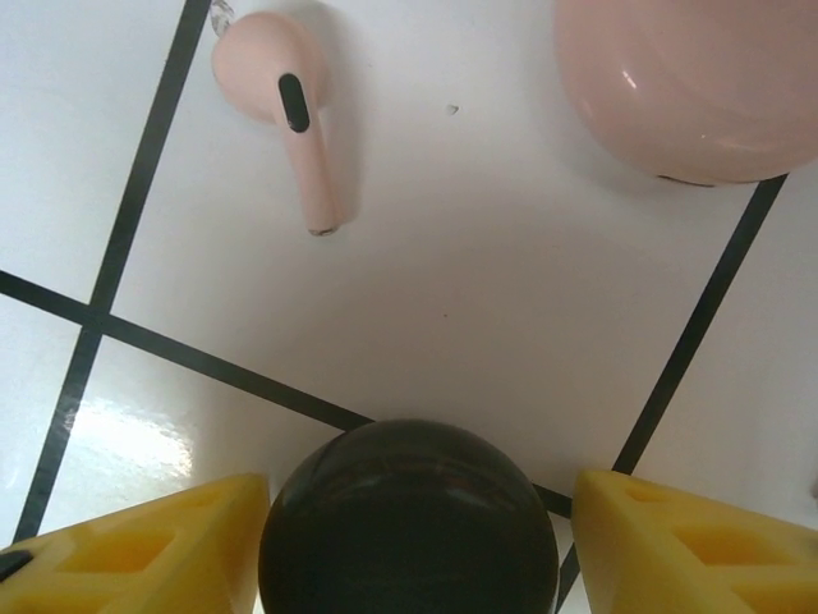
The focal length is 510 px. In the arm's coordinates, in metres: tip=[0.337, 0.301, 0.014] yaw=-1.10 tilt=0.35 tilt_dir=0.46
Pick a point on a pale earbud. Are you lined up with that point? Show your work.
Pale earbud: pixel (269, 60)
Going straight down, the gripper lands at: (419, 498)
Offset right in the picture ≈ -0.020 m
Offset up in the picture ≈ 0.073 m
Picture right, in the arm's axes = (cos(yaw), sin(yaw)) = (cos(-1.10), sin(-1.10)) = (0.454, -0.891)
Picture up, in the arm's axes = (-sin(yaw), cos(yaw)) = (0.891, 0.454)
Move = offset right * picture right + offset up * picture up = -0.020 * (0.454, -0.891) + 0.073 * (0.891, 0.454) = (0.056, 0.051) m
Target = tip + move = (0.337, 0.301) + (0.056, 0.051) = (0.393, 0.352) m
Length of the move = sqrt(0.056^2 + 0.051^2) = 0.076 m
Lined up (within 0.02 m)? 0.076 >= 0.02, so no
